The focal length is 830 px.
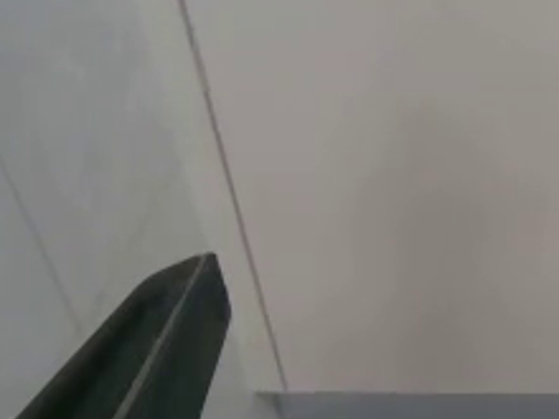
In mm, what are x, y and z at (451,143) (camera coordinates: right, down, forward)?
(131, -52, 634)

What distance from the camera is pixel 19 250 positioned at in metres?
0.505

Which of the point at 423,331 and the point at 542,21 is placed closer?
the point at 542,21

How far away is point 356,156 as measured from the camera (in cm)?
66.0

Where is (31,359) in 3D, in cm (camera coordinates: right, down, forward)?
(-13.8, 8.7, 50.7)

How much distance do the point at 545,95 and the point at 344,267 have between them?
23.4 centimetres

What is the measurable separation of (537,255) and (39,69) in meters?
0.396

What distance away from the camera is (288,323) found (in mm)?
779

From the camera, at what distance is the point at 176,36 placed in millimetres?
634

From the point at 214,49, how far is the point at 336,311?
0.845 ft

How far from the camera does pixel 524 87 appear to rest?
0.594 meters

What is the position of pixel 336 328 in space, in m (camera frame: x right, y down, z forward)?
(0.053, 0.111, 0.772)

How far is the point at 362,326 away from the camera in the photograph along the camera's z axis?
764 mm

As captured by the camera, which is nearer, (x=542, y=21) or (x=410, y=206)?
(x=542, y=21)

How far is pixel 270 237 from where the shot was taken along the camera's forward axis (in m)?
0.723

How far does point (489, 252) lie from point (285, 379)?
25.4cm

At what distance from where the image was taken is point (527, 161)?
628 millimetres

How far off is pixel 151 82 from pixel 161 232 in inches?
4.22

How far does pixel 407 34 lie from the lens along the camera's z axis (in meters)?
0.593
